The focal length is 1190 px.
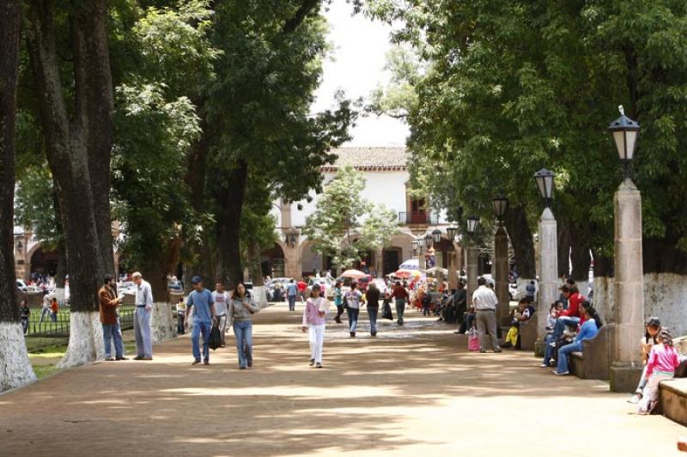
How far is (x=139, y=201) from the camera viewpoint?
30.1 metres

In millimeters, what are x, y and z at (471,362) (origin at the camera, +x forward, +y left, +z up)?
(21922, -2349, -2460)

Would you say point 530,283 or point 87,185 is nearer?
point 87,185

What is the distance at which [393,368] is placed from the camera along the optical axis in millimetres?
20359

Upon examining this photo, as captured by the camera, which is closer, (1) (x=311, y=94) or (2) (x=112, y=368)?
(2) (x=112, y=368)

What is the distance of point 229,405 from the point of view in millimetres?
14320

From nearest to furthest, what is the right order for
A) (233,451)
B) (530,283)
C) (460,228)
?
(233,451) → (530,283) → (460,228)

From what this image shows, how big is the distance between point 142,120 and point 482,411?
1396 centimetres

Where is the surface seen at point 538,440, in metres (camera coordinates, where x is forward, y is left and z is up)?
(11.05, -1.81, -1.97)

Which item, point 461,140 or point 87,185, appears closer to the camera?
point 87,185

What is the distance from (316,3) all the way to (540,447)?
29.4 metres

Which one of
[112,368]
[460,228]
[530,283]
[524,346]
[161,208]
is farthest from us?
[460,228]

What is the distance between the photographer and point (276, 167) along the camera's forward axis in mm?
39469

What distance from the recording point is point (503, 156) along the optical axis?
82.8ft

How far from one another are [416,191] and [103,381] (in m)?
44.9

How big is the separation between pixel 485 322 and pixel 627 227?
8995 millimetres

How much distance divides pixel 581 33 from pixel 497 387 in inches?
401

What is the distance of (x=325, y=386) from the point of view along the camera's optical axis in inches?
673

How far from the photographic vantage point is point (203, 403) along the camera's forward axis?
14672mm

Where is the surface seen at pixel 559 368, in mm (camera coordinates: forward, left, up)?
(18594, -3375, -2194)

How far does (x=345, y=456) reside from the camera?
10094 mm

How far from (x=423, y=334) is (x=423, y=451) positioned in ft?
74.9

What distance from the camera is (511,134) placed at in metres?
25.4
